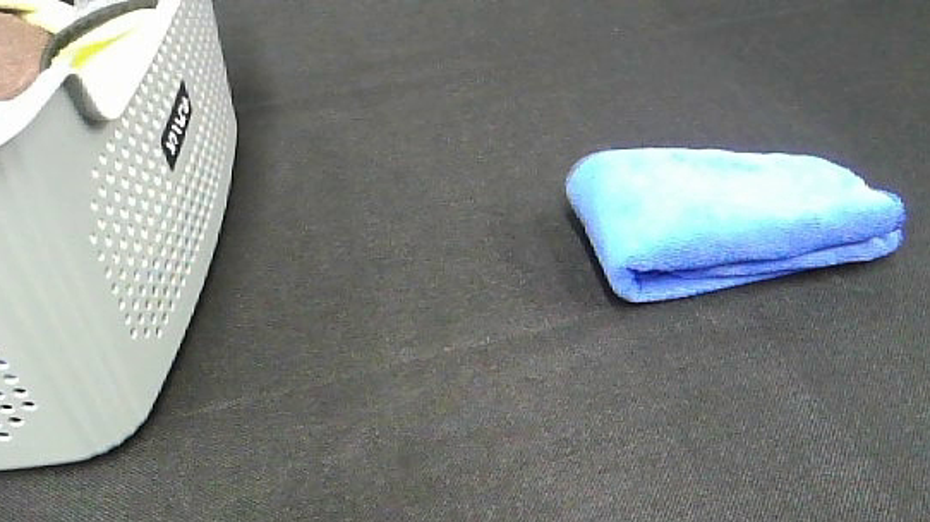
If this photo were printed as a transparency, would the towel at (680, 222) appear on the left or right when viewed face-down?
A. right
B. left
B.
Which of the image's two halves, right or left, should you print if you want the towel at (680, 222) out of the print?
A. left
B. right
A.
